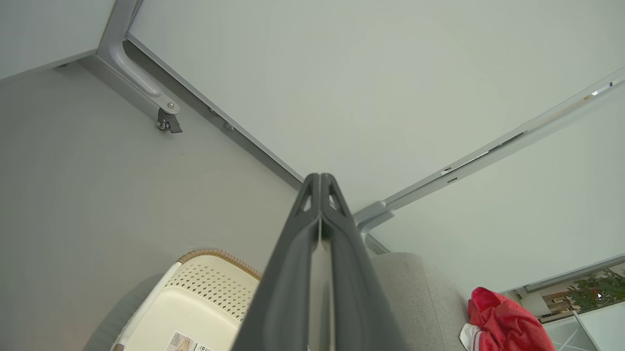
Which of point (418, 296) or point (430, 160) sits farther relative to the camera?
point (430, 160)

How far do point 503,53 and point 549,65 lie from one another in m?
0.137

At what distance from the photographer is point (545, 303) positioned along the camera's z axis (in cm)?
373.1

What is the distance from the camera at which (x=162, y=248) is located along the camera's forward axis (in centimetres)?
48.6

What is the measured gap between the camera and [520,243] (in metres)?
0.998

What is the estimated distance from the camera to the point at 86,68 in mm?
545

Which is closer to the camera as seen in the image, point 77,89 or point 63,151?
point 63,151

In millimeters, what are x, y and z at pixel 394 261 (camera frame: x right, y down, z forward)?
(226, 255, 656)

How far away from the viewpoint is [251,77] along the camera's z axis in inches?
25.65

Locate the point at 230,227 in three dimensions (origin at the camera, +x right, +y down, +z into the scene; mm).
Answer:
(-217, 156, 630)

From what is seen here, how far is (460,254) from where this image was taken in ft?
3.533

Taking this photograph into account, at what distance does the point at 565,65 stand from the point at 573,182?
454 millimetres

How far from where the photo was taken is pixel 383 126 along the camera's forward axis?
2.361 feet

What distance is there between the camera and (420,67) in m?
0.608

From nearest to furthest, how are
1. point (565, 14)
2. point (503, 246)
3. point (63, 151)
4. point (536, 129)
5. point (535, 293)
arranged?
point (63, 151) → point (565, 14) → point (536, 129) → point (503, 246) → point (535, 293)

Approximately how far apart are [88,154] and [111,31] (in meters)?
0.260

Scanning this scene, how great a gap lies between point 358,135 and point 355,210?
1.136 feet

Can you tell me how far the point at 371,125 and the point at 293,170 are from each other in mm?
310

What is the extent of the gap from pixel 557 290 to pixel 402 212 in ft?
16.323

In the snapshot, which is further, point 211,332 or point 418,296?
point 418,296

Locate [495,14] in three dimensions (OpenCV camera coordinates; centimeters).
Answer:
(41.8, -35.4, 52.4)

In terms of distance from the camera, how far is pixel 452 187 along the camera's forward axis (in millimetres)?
844

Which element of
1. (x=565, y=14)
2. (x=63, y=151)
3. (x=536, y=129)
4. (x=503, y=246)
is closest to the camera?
(x=63, y=151)
